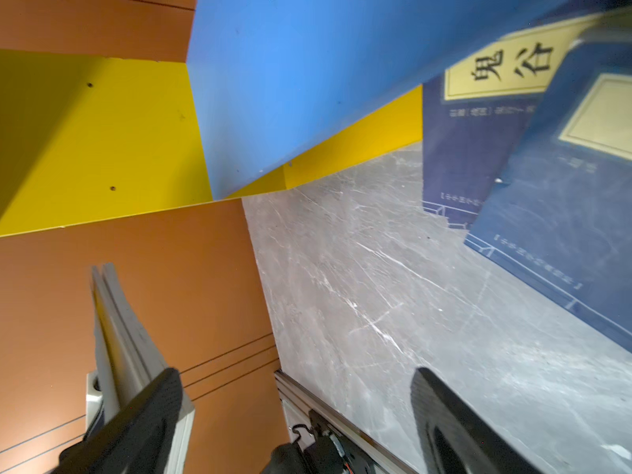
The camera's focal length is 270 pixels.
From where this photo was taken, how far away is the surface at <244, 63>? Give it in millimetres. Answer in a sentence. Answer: From the viewpoint of this photo, the surface at <244, 63> is 212 mm away.
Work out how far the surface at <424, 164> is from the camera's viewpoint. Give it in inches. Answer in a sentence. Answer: The surface at <424, 164> sits 8.9 in from the camera.
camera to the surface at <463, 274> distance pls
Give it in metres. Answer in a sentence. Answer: From where the picture was taken, the surface at <463, 274> is about 0.251 m away.
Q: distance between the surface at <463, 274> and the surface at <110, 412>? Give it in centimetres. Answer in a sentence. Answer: A straight line from the surface at <463, 274> to the surface at <110, 412> would be 30.0 cm long.
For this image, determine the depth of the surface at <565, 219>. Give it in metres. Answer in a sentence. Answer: The estimated depth of the surface at <565, 219> from the camera is 0.159 m.
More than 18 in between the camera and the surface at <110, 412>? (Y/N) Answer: N
